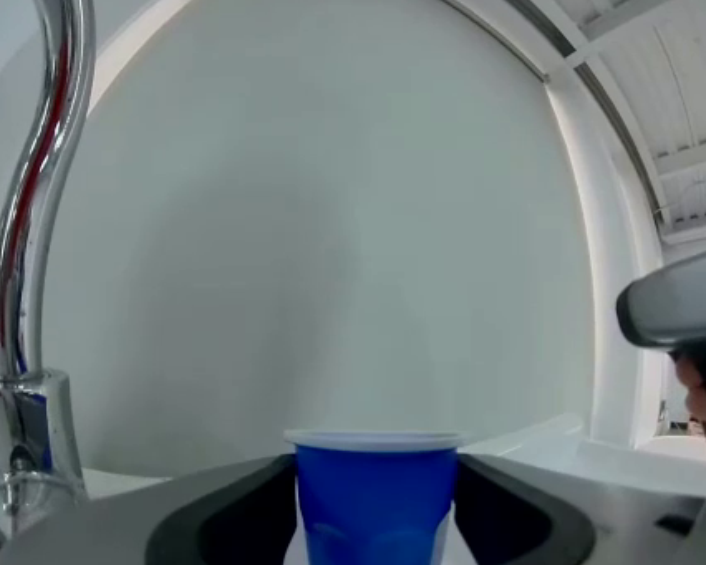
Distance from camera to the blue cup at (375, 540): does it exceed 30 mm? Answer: Yes.
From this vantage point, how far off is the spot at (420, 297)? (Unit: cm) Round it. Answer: Roughly 39 cm.
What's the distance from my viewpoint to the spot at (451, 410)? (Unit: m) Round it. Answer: Roughly 0.37 m.
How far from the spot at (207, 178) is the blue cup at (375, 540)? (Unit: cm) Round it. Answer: Roughly 39 cm.
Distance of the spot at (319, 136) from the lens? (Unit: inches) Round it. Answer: Roughly 15 in.
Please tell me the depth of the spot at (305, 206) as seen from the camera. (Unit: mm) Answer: Roughly 352 mm.
